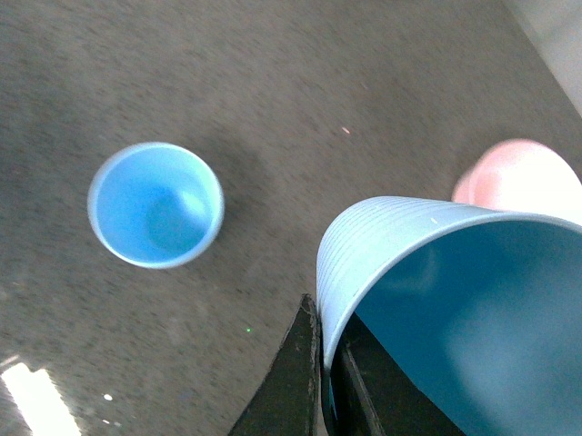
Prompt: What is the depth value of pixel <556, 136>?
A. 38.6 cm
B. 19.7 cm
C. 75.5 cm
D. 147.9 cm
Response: A. 38.6 cm

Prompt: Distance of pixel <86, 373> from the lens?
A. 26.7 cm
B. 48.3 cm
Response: A. 26.7 cm

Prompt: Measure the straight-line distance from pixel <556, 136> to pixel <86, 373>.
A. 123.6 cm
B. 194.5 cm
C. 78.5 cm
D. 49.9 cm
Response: D. 49.9 cm

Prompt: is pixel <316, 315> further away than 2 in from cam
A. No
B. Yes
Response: B. Yes

